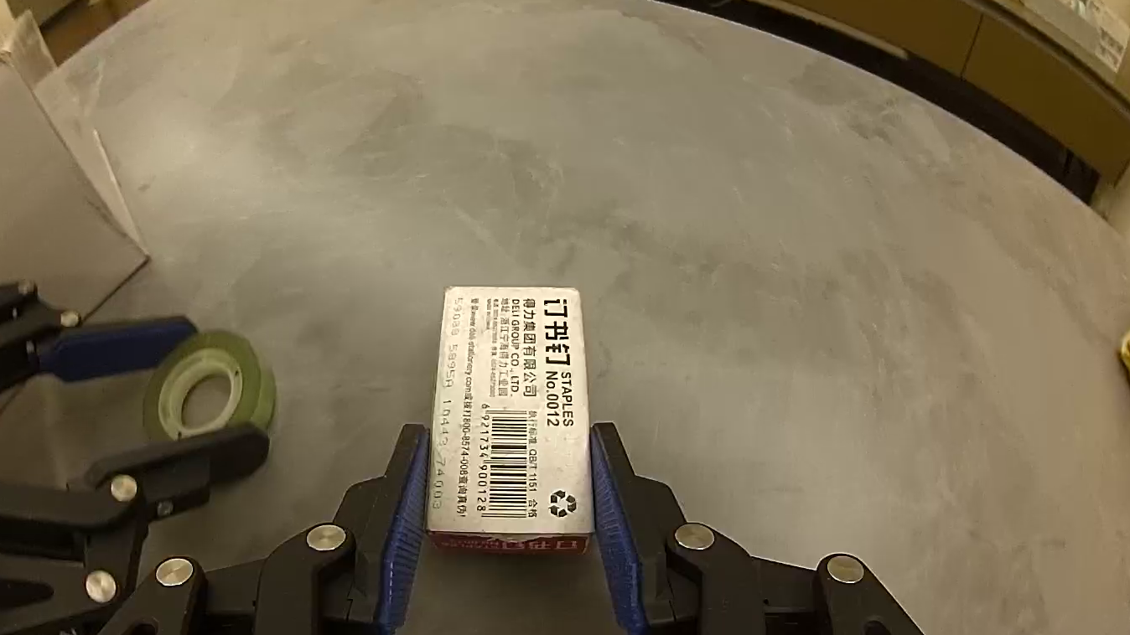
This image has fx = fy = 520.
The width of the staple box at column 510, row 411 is 1.4 in.
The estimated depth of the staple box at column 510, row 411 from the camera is 4.7 in.
